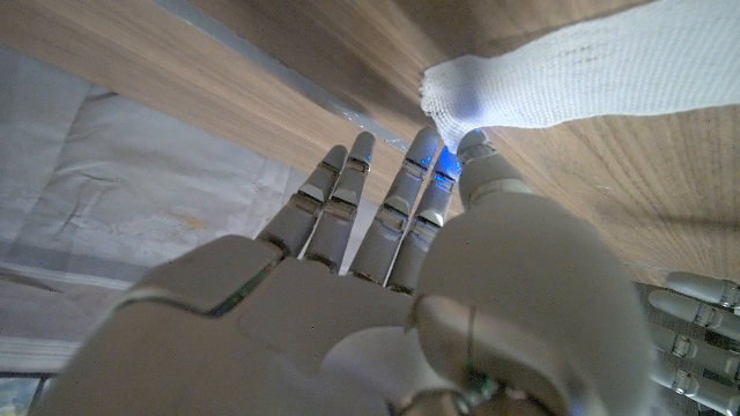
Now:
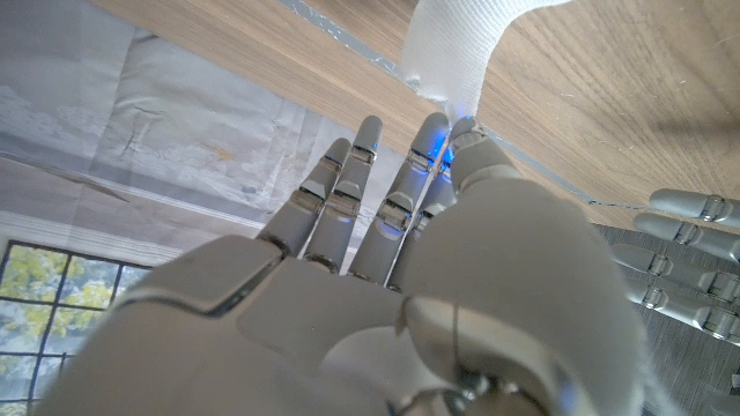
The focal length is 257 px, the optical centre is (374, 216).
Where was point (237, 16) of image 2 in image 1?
[228, 88]
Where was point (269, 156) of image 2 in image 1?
[249, 221]
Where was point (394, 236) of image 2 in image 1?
moved
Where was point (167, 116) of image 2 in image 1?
[124, 183]
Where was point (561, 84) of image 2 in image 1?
[601, 179]
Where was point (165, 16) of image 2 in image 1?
[133, 79]
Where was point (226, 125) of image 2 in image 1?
[198, 189]
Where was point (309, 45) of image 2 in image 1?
[312, 120]
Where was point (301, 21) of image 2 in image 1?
[309, 100]
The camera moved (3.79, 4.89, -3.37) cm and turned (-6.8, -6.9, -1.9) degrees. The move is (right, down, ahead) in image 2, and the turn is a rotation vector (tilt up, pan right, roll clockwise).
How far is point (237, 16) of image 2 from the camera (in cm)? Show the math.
Same point in image 1: (228, 88)
Lens distortion: small, but non-square pixels can throw off triangulation
Estimated depth ≈ 23.2 cm
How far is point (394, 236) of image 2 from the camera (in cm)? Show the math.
Same point in image 1: it moved, so can't triangulate
Estimated depth ≈ 11.9 cm
